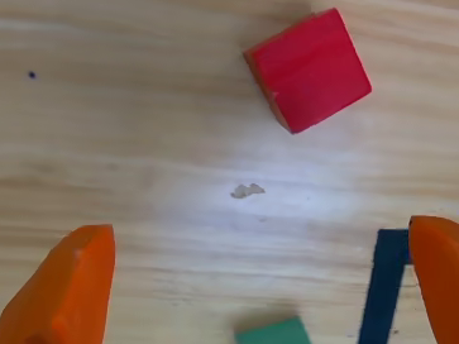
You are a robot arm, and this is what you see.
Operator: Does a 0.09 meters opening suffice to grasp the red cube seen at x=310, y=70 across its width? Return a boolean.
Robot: true
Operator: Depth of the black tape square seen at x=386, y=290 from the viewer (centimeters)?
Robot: roughly 29.2 centimeters
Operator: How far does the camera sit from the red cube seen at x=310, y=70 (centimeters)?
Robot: roughly 21.1 centimeters
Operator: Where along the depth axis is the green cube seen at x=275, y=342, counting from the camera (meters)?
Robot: roughly 0.281 meters
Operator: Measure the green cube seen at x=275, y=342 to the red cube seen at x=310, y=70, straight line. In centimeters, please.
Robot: roughly 15.1 centimeters
